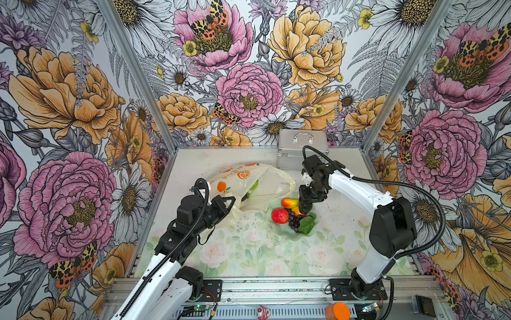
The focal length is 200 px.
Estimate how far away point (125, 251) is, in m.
0.842
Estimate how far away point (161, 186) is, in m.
1.123
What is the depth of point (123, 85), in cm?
84.8
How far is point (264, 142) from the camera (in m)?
1.272
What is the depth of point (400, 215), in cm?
51.6
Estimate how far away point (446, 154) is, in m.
0.741
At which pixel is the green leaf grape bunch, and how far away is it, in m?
(303, 224), 0.839 m
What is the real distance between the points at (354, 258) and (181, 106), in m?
1.089
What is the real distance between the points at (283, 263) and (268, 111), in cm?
74.5
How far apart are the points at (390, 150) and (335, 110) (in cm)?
35.2
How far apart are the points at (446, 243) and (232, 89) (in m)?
1.087
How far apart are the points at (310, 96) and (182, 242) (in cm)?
88.6
